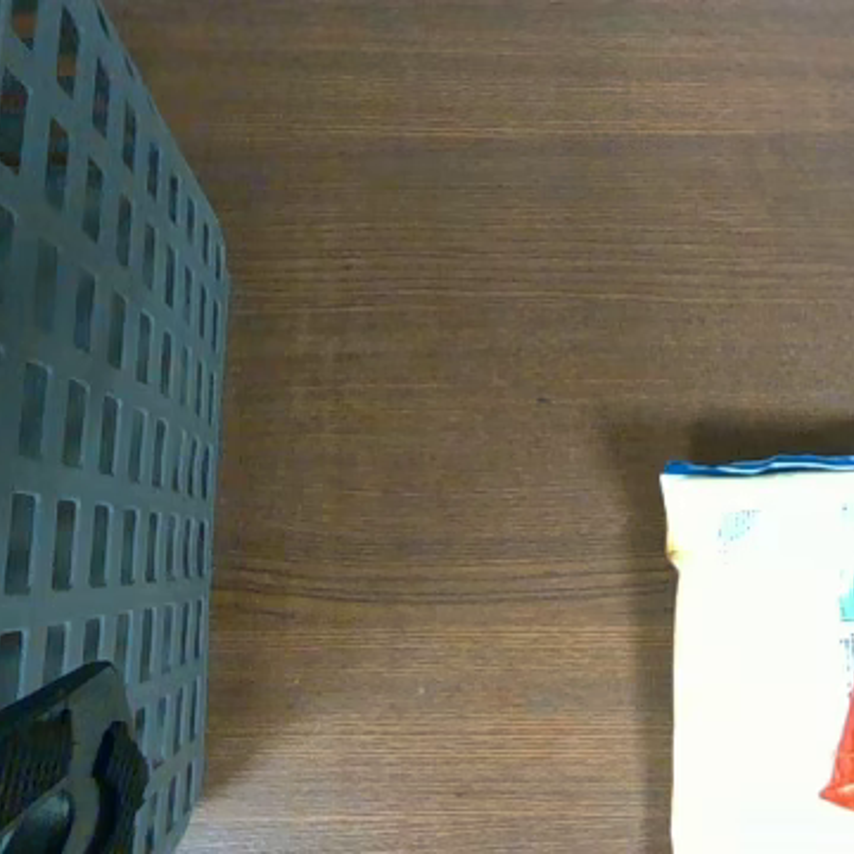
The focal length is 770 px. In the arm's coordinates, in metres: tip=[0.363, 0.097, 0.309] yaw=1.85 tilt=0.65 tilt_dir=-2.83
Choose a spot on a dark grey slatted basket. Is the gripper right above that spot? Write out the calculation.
Dark grey slatted basket: at (15, 402)
Going straight down, the gripper lands at: (524, 608)
Error right in the image ≈ -0.127 m
Error up in the image ≈ 0.057 m
Image right, in the arm's axes = (cos(yaw), sin(yaw)) = (cos(1.85), sin(1.85)) = (-0.276, 0.961)
Image up, in the arm's axes = (-sin(yaw), cos(yaw)) = (-0.961, -0.276)
Move = error right * image right + error up * image up = -0.127 * (-0.276, 0.961) + 0.057 * (-0.961, -0.276) = (-0.020, -0.138) m
New position = tip + move = (0.363, 0.097) + (-0.020, -0.138) = (0.343, -0.041) m
Distance to move = sqrt((-0.020)^2 + (-0.138)^2) = 0.139 m
Lined up (within 0.02 m)? 0.139 >= 0.02, so no
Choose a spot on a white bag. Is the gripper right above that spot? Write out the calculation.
White bag: at (798, 644)
Going straight down, the gripper lands at: (524, 608)
Error right in the image ≈ 0.135 m
Error up in the image ≈ -0.014 m
Image right, in the arm's axes = (cos(yaw), sin(yaw)) = (cos(1.85), sin(1.85)) = (-0.276, 0.961)
Image up, in the arm's axes = (-sin(yaw), cos(yaw)) = (-0.961, -0.276)
Move = error right * image right + error up * image up = 0.135 * (-0.276, 0.961) + (-0.014) * (-0.961, -0.276) = (-0.024, 0.134) m
New position = tip + move = (0.363, 0.097) + (-0.024, 0.134) = (0.339, 0.231) m
Distance to move = sqrt((-0.024)^2 + 0.134^2) = 0.136 m
Lined up (within 0.02 m)? 0.136 >= 0.02, so no
